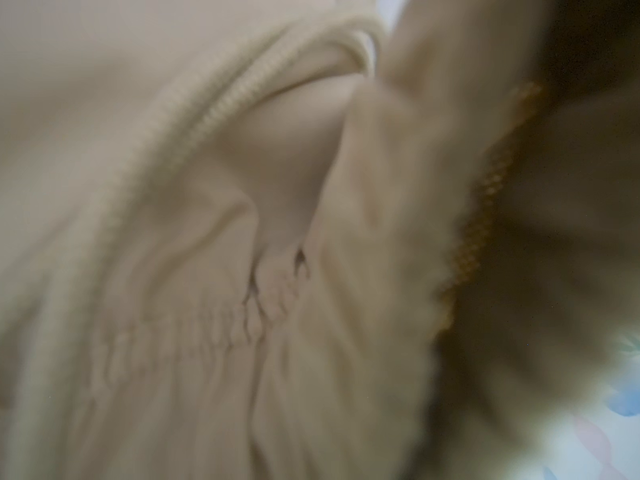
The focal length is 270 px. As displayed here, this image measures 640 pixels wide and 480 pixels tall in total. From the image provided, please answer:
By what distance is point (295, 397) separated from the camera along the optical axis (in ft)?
0.238

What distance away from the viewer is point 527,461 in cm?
6.4

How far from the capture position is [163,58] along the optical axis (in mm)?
59

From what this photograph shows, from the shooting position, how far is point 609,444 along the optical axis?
1.063 feet

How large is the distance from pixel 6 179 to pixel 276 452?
0.080m

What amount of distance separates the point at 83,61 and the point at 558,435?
4.90 inches

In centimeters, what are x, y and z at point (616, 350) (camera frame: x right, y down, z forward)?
(5.7, 2.0, 5.5)

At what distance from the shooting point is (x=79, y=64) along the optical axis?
5.2 centimetres

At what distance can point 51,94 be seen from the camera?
5.1 cm

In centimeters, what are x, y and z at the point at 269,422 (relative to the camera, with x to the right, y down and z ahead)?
(-1.4, 4.6, 7.2)

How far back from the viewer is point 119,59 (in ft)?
0.182

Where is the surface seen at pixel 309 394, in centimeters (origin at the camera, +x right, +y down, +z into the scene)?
(-0.3, 3.8, 7.1)

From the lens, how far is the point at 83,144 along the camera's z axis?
0.055 metres

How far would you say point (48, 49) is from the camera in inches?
1.94

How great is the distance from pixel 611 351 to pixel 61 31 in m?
0.123
